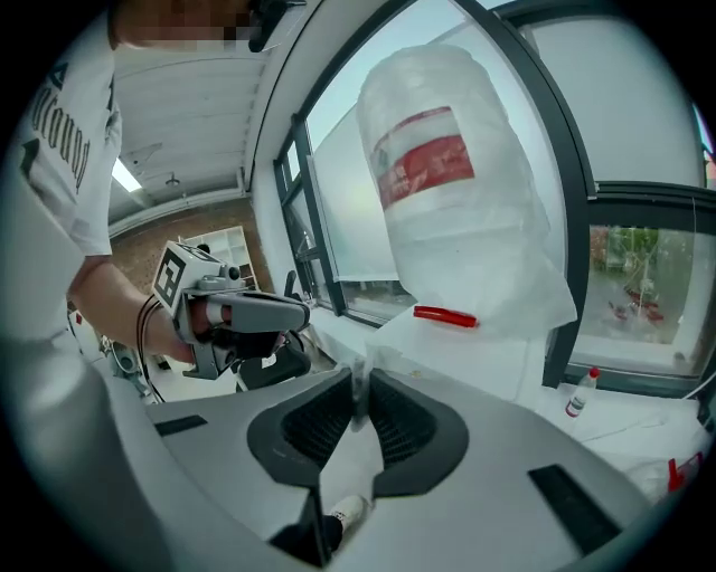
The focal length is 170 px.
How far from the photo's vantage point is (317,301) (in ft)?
7.52

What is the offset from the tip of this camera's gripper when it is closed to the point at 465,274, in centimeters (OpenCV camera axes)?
(13.6, -6.7, 7.8)

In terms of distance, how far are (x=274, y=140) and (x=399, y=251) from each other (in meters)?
2.48

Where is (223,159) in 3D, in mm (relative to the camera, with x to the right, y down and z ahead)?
(-2071, -1928, 1775)

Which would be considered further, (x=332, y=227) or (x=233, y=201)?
(x=233, y=201)

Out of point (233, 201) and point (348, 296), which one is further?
point (233, 201)

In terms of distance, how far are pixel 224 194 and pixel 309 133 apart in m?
2.12

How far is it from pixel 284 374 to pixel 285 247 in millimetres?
1877

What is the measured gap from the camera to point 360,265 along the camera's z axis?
1.35m

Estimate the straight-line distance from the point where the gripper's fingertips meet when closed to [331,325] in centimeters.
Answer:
155.5

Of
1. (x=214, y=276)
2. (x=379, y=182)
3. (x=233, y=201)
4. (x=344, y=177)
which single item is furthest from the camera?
(x=233, y=201)

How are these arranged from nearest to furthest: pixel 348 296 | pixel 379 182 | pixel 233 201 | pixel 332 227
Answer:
1. pixel 379 182
2. pixel 332 227
3. pixel 348 296
4. pixel 233 201

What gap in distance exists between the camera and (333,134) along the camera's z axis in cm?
105.9

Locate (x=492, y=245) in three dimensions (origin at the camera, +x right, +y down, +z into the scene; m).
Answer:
(0.145, -0.045, 0.154)

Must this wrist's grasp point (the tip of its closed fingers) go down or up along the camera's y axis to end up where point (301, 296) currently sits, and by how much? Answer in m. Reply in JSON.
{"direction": "down", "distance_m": 0.105}

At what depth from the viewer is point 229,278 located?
191 mm

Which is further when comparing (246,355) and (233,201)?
(233,201)

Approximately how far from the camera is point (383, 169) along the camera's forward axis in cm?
22.2

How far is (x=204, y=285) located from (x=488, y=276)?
32.4cm

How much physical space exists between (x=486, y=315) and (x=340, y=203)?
1344 mm

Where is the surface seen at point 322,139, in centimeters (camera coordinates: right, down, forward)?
(-33.2, -132.4, 121.9)

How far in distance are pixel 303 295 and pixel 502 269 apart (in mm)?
2449

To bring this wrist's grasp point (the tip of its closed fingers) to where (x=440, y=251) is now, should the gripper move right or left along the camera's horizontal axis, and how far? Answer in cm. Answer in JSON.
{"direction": "right", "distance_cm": 10.8}

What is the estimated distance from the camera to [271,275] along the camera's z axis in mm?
2919

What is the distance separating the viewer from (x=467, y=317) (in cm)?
20.5

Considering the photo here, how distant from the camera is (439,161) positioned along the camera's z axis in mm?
157

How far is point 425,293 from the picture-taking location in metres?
0.25
